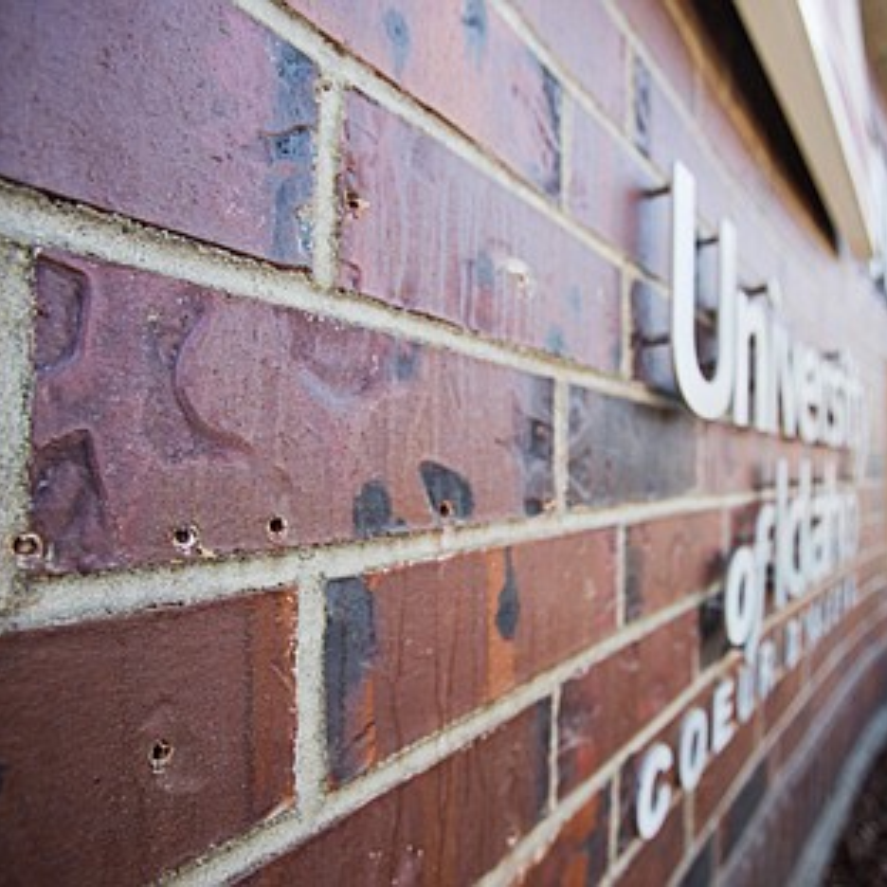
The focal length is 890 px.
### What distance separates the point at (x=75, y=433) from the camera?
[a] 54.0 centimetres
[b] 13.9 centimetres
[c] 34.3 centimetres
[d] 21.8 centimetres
d

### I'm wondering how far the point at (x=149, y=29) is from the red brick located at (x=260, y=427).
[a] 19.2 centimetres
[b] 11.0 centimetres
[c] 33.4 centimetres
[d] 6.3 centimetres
b

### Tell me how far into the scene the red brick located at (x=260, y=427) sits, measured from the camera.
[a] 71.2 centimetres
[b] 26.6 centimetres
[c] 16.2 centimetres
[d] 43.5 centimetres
b

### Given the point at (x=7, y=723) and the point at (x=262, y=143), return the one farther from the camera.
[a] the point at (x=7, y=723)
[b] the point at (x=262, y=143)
b

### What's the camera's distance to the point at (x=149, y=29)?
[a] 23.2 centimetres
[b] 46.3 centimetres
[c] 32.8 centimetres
a

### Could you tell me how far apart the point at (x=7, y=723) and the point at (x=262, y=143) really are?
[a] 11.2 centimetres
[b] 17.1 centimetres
b

